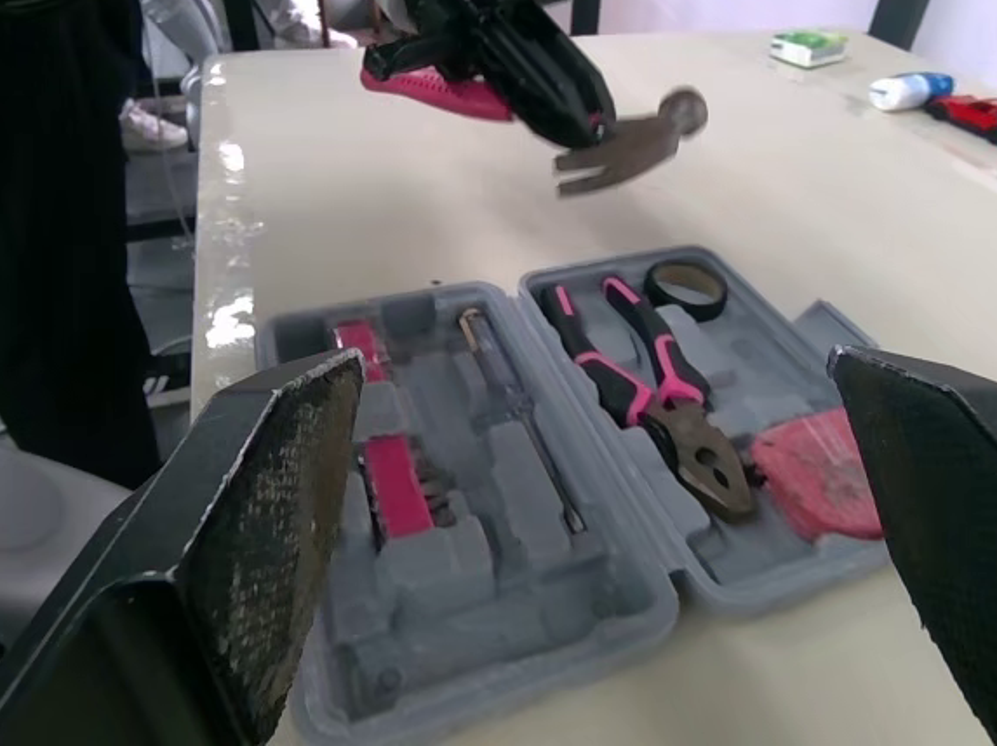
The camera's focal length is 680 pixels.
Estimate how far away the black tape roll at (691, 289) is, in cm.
35.7
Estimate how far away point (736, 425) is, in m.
0.286
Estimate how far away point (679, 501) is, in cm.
25.4
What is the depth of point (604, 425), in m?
0.275
